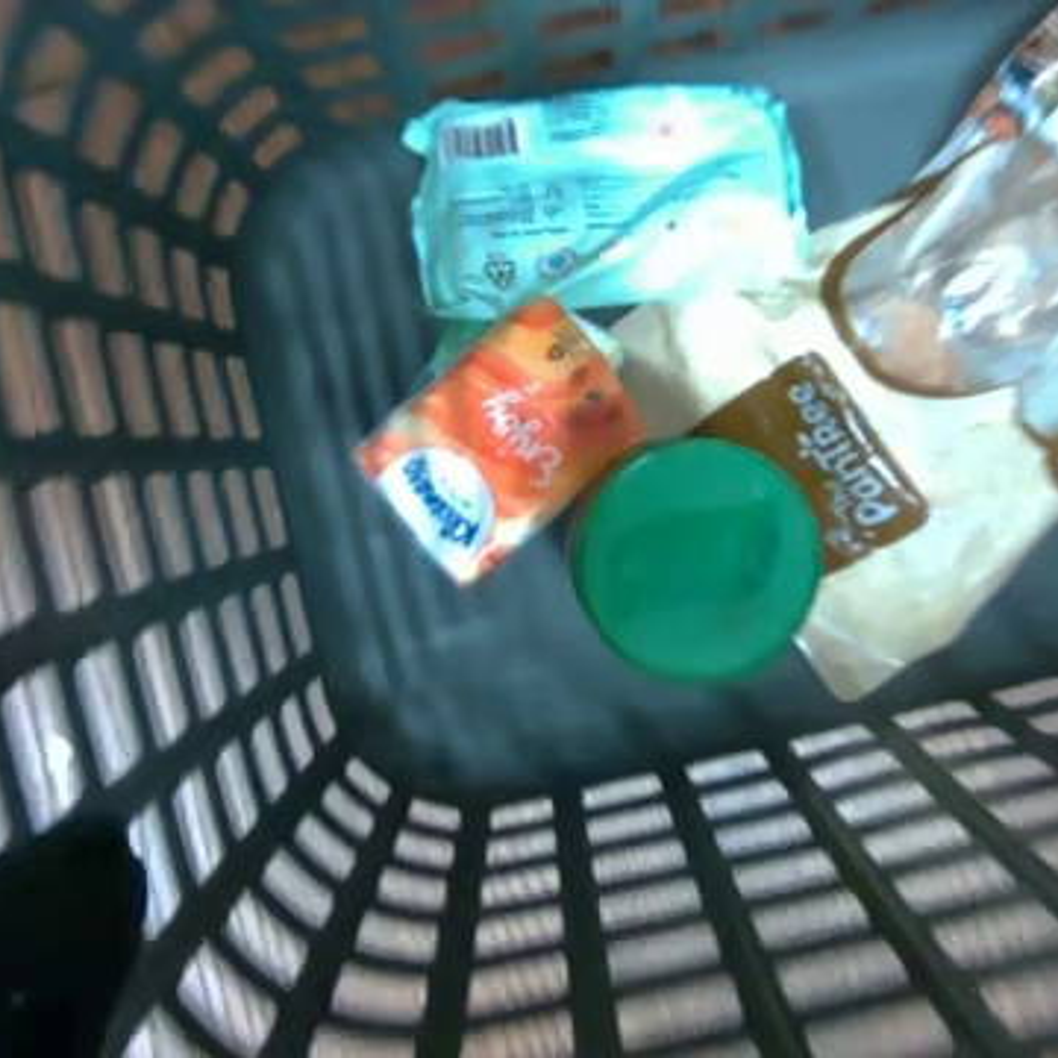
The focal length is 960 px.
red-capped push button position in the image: not in view
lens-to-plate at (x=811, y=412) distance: not in this picture
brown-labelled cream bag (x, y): (x=853, y=468)
